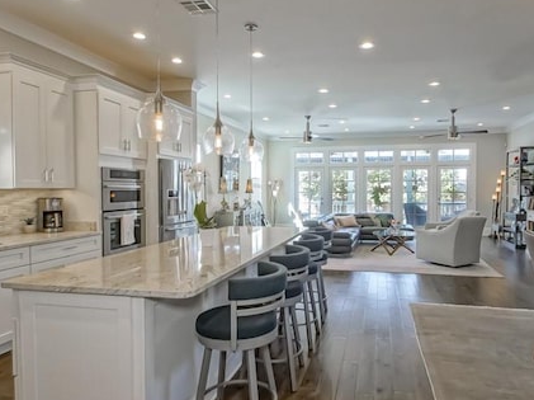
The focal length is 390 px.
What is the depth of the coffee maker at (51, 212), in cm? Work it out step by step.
Endpoints: (50, 197), (50, 231)
True size ≈ 35.6 cm
Apparent size = 231 - 197 = 34 px
Depth = focal length * true size / apparent size = 390 * 35.6 / 34 = 408.4 cm
